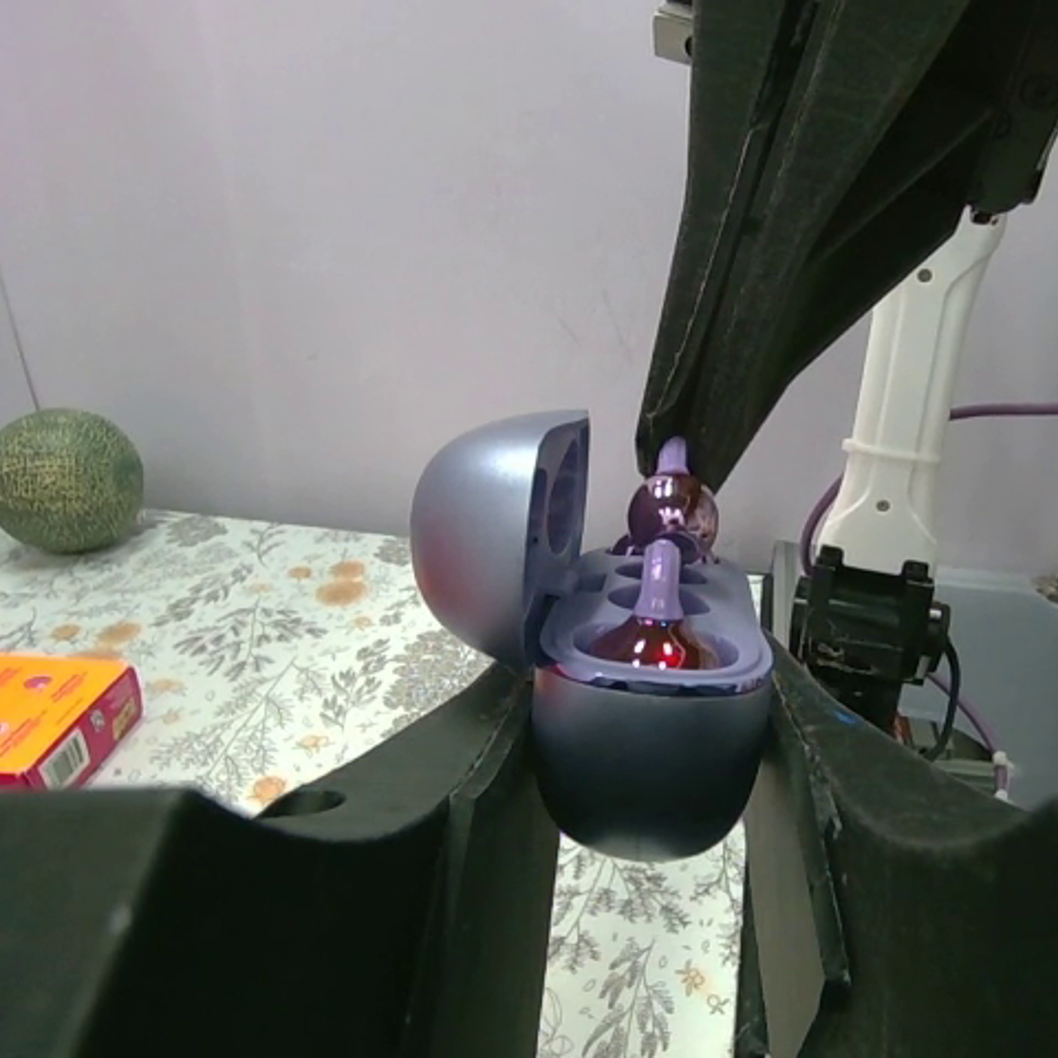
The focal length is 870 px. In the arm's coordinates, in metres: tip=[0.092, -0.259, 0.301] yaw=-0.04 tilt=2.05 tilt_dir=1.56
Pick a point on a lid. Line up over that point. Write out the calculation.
Lid: at (499, 497)
Where the gripper would land: (653, 641)
Error right in the picture ≈ -0.017 m
Error up in the picture ≈ -0.047 m (measured parallel to the ground, though from here the point appears above the landing spot)
Picture right, in the arm's axes = (cos(yaw), sin(yaw)) = (cos(-0.04), sin(-0.04)) = (0.999, -0.040)
Picture up, in the arm's axes = (-sin(yaw), cos(yaw)) = (0.040, 0.999)
Move = error right * picture right + error up * picture up = -0.017 * (0.999, -0.040) + (-0.047) * (0.040, 0.999) = (-0.019, -0.046) m
New position = tip + move = (0.092, -0.259) + (-0.019, -0.046) = (0.073, -0.305) m
Distance to move = sqrt((-0.019)^2 + (-0.046)^2) = 0.050 m
Already lined up (within 0.02 m)? 0.050 >= 0.02, so no
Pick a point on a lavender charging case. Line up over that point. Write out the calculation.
Lavender charging case: at (646, 750)
Where the gripper would land: (653, 641)
Error right in the picture ≈ -0.001 m
Error up in the picture ≈ -0.057 m
Picture right, in the arm's axes = (cos(yaw), sin(yaw)) = (cos(-0.04), sin(-0.04)) = (0.999, -0.040)
Picture up, in the arm's axes = (-sin(yaw), cos(yaw)) = (0.040, 0.999)
Move = error right * picture right + error up * picture up = -0.001 * (0.999, -0.040) + (-0.057) * (0.040, 0.999) = (-0.003, -0.057) m
New position = tip + move = (0.092, -0.259) + (-0.003, -0.057) = (0.089, -0.316) m
Distance to move = sqrt((-0.003)^2 + (-0.057)^2) = 0.057 m
Already lined up (within 0.02 m)? 0.057 >= 0.02, so no
